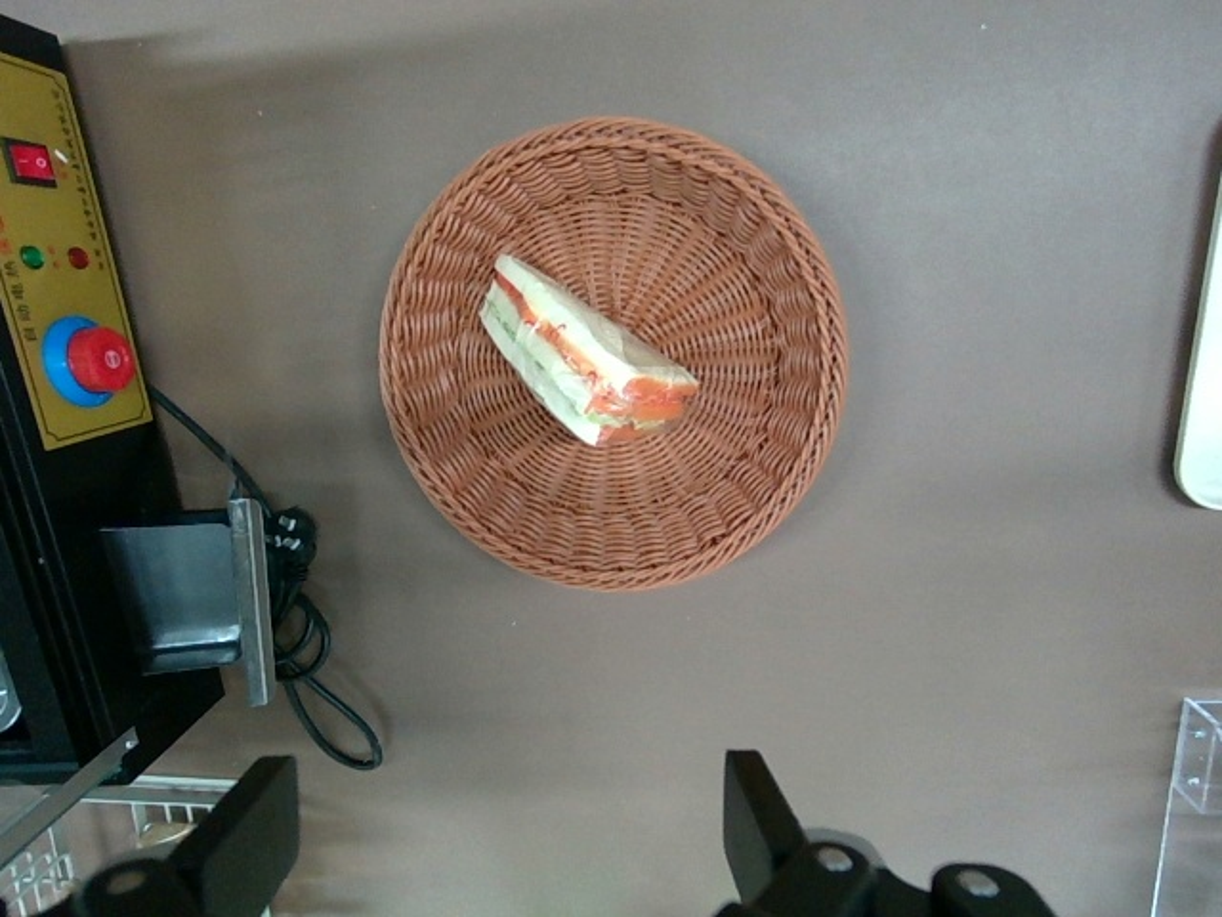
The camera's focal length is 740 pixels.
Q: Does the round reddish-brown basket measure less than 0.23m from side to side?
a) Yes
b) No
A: b) No
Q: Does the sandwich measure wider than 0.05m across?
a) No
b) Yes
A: b) Yes
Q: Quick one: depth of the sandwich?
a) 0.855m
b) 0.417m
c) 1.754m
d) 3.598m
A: b) 0.417m
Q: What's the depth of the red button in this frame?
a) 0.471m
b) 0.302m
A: a) 0.471m
